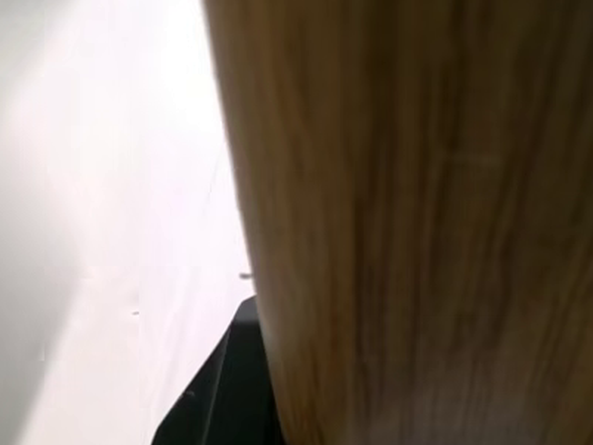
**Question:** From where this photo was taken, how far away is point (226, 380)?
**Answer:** ~0.067 m.

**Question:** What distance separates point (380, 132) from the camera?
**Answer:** ~0.039 m.

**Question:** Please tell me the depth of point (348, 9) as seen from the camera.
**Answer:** ~0.036 m.

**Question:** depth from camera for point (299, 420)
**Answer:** ~0.059 m.

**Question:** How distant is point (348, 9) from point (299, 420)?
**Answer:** ~0.040 m.

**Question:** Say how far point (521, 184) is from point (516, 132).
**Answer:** ~0.004 m.

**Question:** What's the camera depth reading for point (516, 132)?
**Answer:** ~0.038 m.

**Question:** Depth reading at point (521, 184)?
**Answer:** ~0.039 m.

